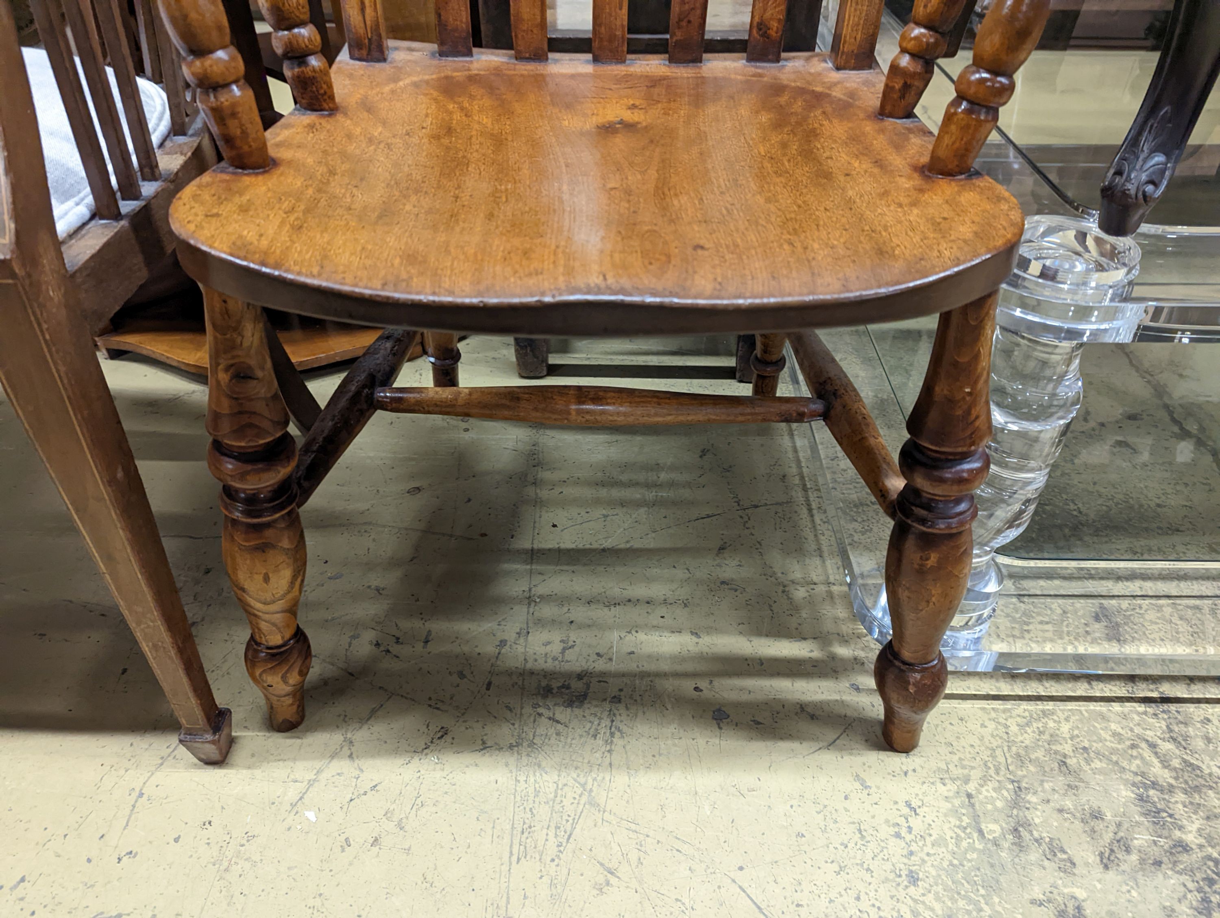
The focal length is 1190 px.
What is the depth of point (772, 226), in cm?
73.5
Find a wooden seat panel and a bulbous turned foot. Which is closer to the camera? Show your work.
Wooden seat panel: at (598, 201), depth: about 76.1 cm
Bulbous turned foot: at (907, 695), depth: about 91.2 cm
Compare the depths: 76.1 < 91.2
Closer to the camera: wooden seat panel
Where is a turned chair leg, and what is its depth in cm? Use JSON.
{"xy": [936, 517], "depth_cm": 83.4}
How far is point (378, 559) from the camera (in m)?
1.16
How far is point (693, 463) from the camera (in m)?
1.31
